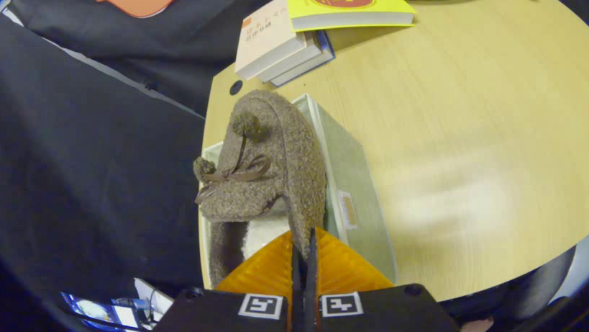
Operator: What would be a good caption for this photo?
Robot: A gripper reaches for a fuzzy brown item with pom-poms at an open box on a wooden table.
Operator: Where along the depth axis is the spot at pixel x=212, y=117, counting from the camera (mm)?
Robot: 727 mm
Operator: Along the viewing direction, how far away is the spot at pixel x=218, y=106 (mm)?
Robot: 714 mm
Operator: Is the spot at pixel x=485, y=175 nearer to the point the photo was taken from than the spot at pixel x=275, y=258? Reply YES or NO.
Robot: NO
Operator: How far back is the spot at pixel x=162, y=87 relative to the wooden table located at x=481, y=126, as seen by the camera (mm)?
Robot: 614 mm
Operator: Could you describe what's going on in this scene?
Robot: A gripper with orange fingers and black-and-white square markers is at a brown fuzzy slipper-like item with pom-poms, which sits over an open pale box. The box is on a light wooden table, with a few books near the far edge. Dark fabric or other dark surfaces fill the left side of the view.
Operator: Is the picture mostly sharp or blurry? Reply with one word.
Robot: Blurry
